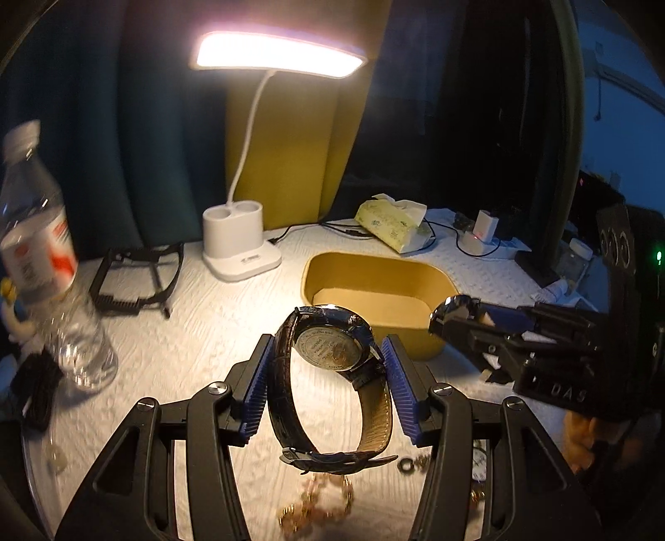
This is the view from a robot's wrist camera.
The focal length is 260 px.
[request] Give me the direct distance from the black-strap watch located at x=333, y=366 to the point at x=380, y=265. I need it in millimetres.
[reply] A straight line from the black-strap watch located at x=333, y=366 to the point at x=380, y=265 would be 203 mm long.
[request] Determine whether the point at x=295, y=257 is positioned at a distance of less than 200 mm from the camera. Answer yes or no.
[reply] no
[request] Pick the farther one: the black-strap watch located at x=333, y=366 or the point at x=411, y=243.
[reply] Of the black-strap watch located at x=333, y=366 and the point at x=411, y=243, the camera is farther from the point at x=411, y=243.
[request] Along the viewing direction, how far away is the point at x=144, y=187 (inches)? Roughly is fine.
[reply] The estimated depth of the point at x=144, y=187 from the camera is 12 in.
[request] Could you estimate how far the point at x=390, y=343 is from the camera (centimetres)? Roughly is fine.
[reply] From the viewpoint of this photo, the point at x=390, y=343 is 11 cm away.
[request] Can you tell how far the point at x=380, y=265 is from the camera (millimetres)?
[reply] In this image, the depth of the point at x=380, y=265 is roughly 306 mm.
